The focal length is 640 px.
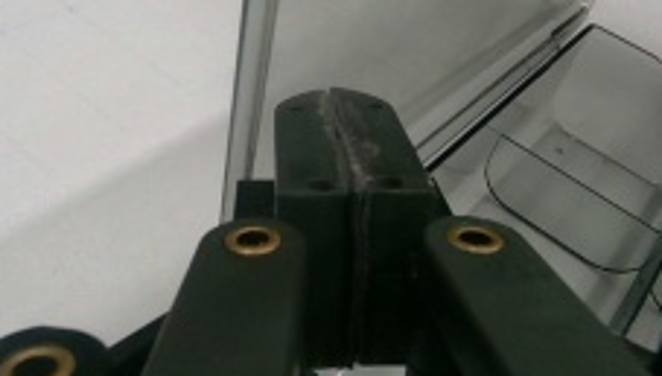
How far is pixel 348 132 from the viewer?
101 millimetres

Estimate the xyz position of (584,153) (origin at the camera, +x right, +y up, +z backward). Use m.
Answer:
(0.100, 0.014, -0.255)

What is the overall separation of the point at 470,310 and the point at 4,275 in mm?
141

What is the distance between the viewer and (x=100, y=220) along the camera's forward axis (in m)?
0.183

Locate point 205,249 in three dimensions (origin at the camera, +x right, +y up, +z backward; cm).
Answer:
(-1.5, -0.7, -7.6)

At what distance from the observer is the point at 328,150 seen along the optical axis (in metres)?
0.096

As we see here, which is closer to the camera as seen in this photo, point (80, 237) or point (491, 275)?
point (491, 275)

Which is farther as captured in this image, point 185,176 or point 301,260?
point 185,176

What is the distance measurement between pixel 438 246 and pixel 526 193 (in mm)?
163

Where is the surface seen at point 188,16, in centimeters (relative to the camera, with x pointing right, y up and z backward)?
(-6.0, 7.2, -26.3)

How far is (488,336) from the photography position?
6.3 cm

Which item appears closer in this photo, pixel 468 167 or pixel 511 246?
pixel 511 246

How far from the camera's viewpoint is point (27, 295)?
0.161 metres

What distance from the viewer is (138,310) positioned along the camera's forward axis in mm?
165

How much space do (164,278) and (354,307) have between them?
0.332 ft

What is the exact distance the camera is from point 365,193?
85mm

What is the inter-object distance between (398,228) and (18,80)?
18.0 centimetres

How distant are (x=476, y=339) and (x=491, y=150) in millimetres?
180

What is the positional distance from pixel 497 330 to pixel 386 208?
26mm

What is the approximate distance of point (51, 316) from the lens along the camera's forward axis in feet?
0.519

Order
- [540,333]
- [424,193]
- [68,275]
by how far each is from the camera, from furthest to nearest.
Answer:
[68,275], [424,193], [540,333]

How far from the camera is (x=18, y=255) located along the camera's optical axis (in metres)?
0.168

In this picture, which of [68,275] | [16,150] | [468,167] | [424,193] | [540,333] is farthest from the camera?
[468,167]
